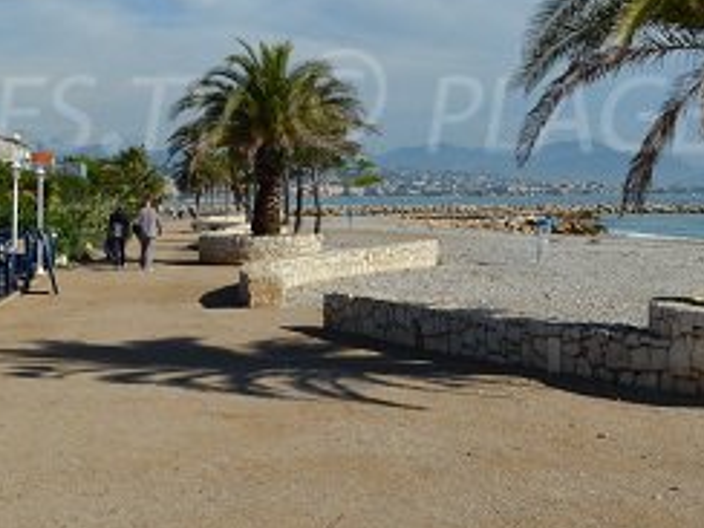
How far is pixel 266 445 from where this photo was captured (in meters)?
8.31

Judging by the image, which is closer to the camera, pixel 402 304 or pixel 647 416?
pixel 647 416

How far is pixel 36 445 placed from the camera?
8.40 metres

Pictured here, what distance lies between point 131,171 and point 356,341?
38.7 metres

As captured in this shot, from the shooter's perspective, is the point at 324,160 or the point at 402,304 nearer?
the point at 402,304

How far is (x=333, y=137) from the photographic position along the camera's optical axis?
2858 centimetres

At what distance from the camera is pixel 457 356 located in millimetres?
12650

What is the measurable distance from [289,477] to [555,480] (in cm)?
155

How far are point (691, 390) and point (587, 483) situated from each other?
329cm

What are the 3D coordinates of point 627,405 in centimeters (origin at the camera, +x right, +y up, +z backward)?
(218, -111, -991)

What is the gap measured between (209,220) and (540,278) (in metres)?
23.2

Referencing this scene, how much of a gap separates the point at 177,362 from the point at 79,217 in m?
21.7

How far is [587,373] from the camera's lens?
11.1 metres

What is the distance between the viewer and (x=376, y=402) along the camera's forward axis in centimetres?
993

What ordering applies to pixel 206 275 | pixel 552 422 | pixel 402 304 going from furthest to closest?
pixel 206 275
pixel 402 304
pixel 552 422

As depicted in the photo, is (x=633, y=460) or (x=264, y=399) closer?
(x=633, y=460)

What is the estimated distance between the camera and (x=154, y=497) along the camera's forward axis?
276 inches

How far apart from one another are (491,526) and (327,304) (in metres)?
8.77

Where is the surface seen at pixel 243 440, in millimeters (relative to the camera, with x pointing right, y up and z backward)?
(-710, -1159, -8490)

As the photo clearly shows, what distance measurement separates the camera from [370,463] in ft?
25.6

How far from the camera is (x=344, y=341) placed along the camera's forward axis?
14.0 m

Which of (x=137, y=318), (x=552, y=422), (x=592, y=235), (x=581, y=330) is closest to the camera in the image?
(x=552, y=422)

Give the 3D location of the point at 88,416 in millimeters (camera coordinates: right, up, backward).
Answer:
(-1926, -1109, -9432)
